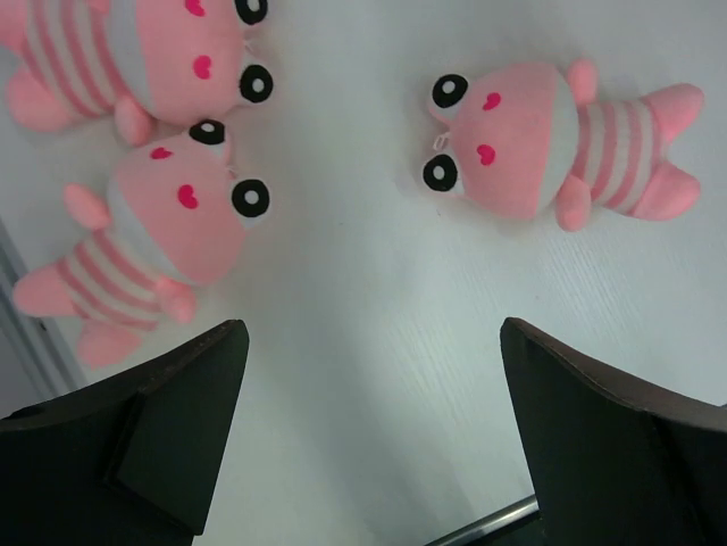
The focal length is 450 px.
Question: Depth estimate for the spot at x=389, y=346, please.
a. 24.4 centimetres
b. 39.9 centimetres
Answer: b

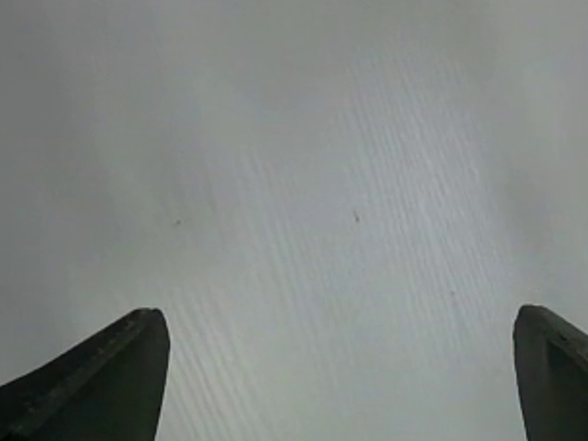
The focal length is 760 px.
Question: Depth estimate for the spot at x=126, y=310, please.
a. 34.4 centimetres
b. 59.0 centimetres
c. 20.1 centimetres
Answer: a

